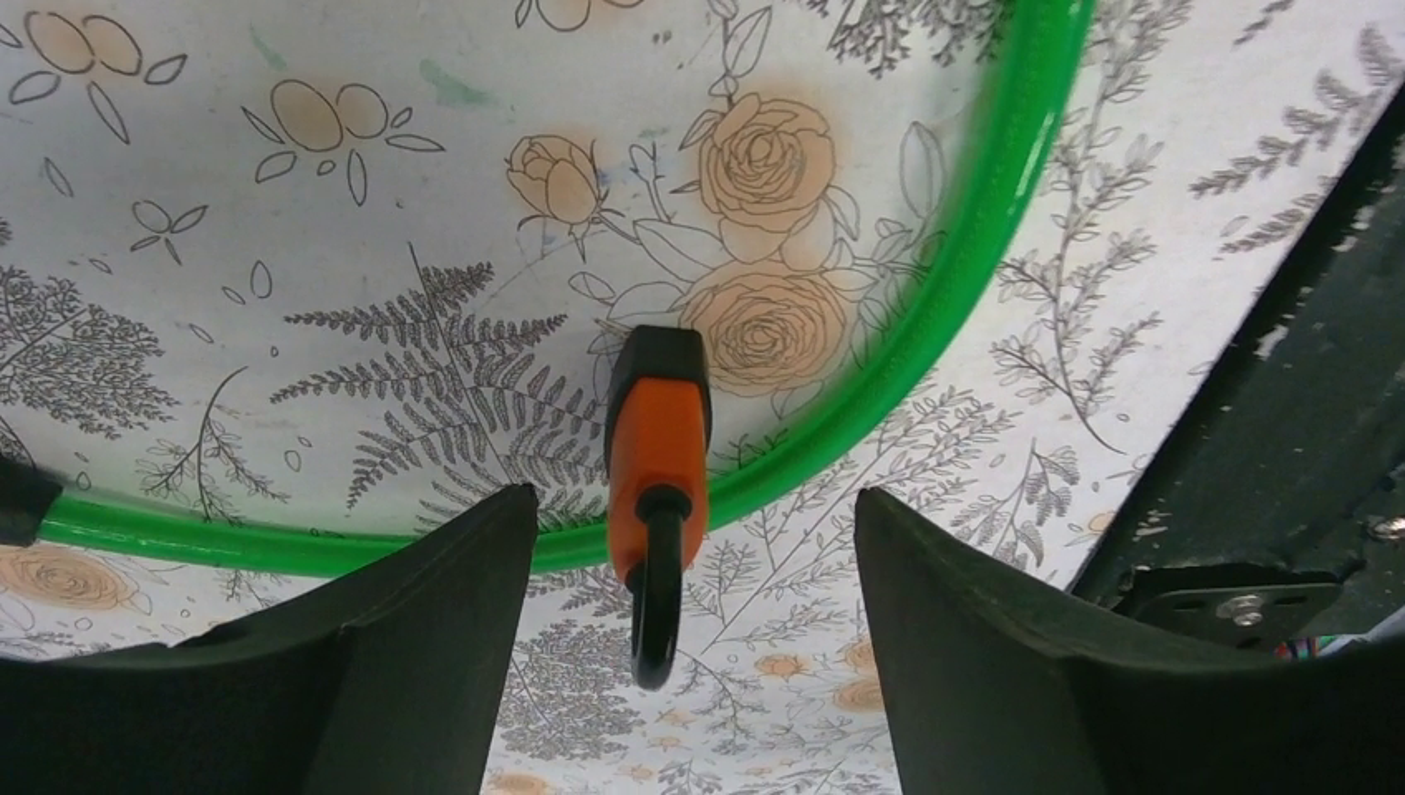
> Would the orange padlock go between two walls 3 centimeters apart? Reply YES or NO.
YES
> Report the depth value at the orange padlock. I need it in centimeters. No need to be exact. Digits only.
14
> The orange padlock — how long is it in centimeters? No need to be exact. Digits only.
8
